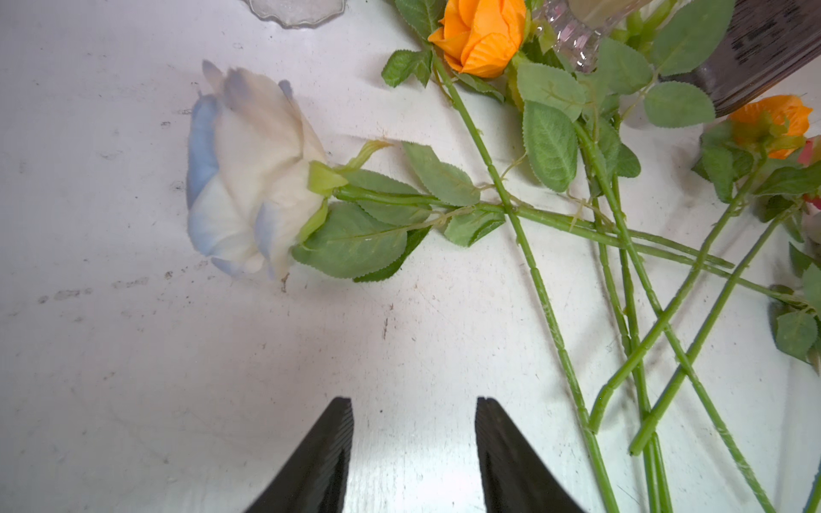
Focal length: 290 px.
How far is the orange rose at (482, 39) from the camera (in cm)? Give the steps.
Actual size ~ 6.0 cm
Edges: (428, 39), (523, 39)
Size in the image = 523 - 428 = 95 px
Depth = focal length * actual size / size in the image = 290 * 6.0 / 95 = 18.3 cm
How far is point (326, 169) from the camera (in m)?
0.11
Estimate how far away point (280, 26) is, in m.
0.17
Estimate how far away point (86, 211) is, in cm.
12.1
